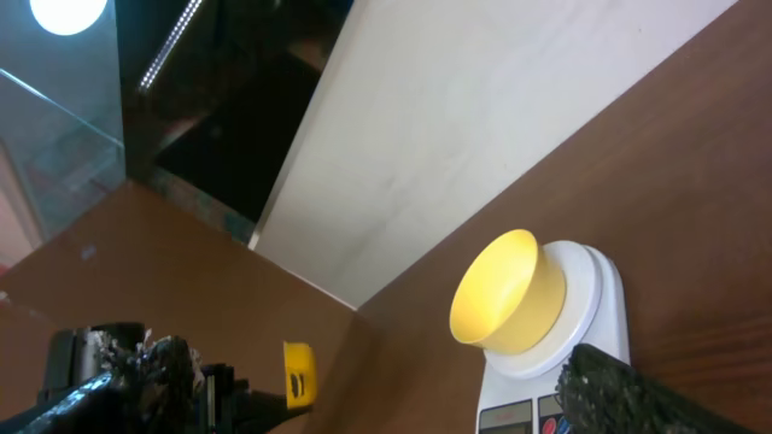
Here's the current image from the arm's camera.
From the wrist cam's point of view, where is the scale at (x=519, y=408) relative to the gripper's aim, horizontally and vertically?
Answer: Right by 11.4 cm, then down by 21.2 cm.
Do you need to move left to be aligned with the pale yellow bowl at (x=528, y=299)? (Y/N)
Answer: N.
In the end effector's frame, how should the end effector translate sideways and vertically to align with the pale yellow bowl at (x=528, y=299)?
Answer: Right by 11.4 cm, then down by 11.6 cm.
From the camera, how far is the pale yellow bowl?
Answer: Approximately 30.7 cm.
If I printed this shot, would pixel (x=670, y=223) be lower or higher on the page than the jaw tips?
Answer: Higher.
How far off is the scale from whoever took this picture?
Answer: Approximately 32.7 cm.
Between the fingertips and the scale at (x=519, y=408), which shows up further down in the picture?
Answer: The scale at (x=519, y=408).
